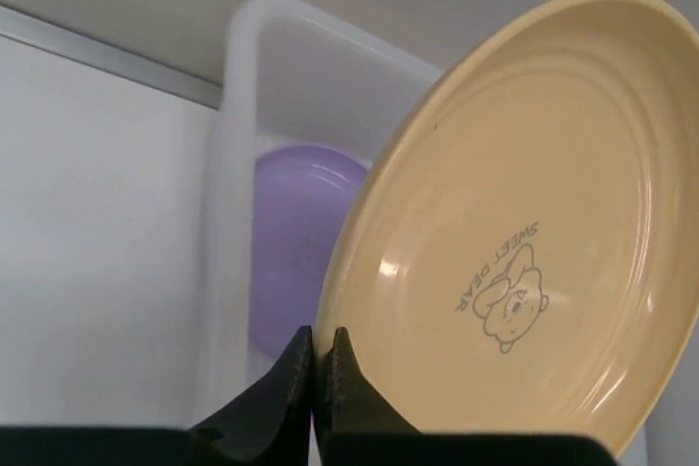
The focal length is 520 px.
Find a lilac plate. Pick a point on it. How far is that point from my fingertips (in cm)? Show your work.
Where the fingertips would meet: pixel (322, 335), depth ≈ 14.9 cm
Lilac plate: pixel (307, 187), depth ≈ 45.3 cm
Forward = object depth - fingertip depth = 45.3 - 14.9 = 30.4 cm
Right of the fingertips ≈ -2.6 cm
Down from the fingertips ≈ -9.6 cm
Total distance = √(forward² + right² + down²) = √(30.4² + (-2.6)² + (-9.6)²) = 32.0 cm
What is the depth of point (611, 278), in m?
0.225
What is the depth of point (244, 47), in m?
0.303
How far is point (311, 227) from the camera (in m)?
0.448
